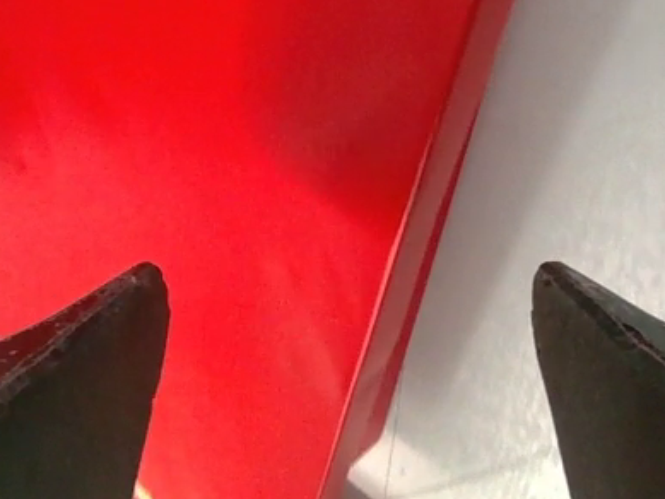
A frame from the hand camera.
> Report the depth value at the spot at (x=122, y=115). (Unit: centimeters) Reply in plain English.
The camera is 19.3cm from the spot at (x=122, y=115).
> For this image, determine the depth of the spot at (x=496, y=253). (Unit: centimeters) Reply in plain English.
Close to 21.8cm.
> At what distance from the camera does the spot at (x=407, y=38) appear in centimeters? Reply in plain English.
Approximately 12.3cm.
